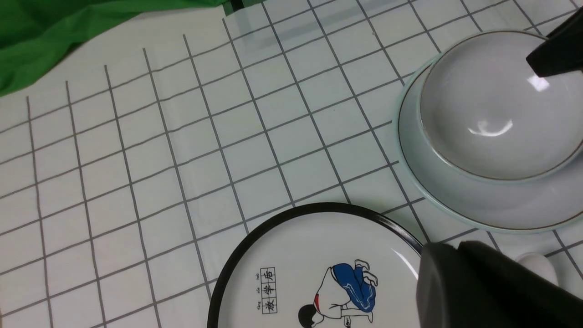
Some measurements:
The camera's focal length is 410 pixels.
sensor-to-point (548, 222) distance - 32.5 cm
sensor-to-point (283, 245) distance - 35.2 cm
sensor-to-point (218, 22) distance - 46.5 cm
sensor-to-point (523, 244) distance - 33.5 cm
sensor-to-point (24, 217) distance - 40.8 cm
sensor-to-point (513, 189) distance - 34.5 cm
point (467, 314) camera depth - 8.5 cm
